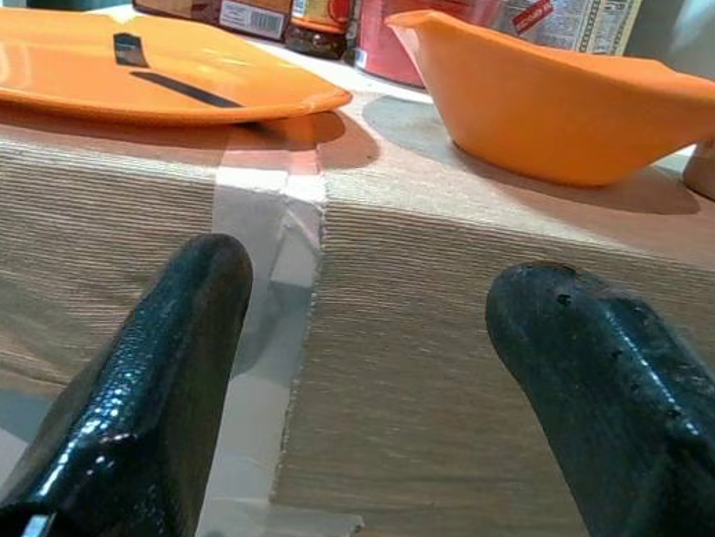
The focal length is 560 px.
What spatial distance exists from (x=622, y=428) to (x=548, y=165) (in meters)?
0.220

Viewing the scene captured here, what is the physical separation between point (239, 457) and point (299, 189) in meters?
0.155

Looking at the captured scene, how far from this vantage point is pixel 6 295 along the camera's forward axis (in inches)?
7.67

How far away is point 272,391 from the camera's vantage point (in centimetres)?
25.8

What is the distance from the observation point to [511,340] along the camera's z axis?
0.099 metres

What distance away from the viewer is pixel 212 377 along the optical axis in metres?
0.076

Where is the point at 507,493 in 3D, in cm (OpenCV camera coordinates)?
(7.6, 11.3, 28.6)

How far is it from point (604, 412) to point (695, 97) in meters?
0.188

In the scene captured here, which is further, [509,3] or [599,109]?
[509,3]

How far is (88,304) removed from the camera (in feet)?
0.644

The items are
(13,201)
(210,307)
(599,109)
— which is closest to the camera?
(210,307)

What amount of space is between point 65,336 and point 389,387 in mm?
130

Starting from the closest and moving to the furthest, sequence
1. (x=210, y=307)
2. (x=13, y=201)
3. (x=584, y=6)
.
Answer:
(x=210, y=307)
(x=13, y=201)
(x=584, y=6)

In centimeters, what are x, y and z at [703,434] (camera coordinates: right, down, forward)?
(3.6, 1.7, 5.9)

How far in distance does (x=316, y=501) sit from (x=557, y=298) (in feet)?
0.807

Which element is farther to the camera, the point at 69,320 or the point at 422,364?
the point at 422,364

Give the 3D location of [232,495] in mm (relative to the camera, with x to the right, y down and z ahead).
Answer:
(-66, 120, 295)

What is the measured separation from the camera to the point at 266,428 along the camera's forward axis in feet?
0.890

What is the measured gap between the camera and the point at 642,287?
0.727ft

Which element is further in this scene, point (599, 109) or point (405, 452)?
point (405, 452)

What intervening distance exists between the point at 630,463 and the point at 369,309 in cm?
15.1

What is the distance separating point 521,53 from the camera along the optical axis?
0.710 feet

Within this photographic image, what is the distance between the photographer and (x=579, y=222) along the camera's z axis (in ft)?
0.766
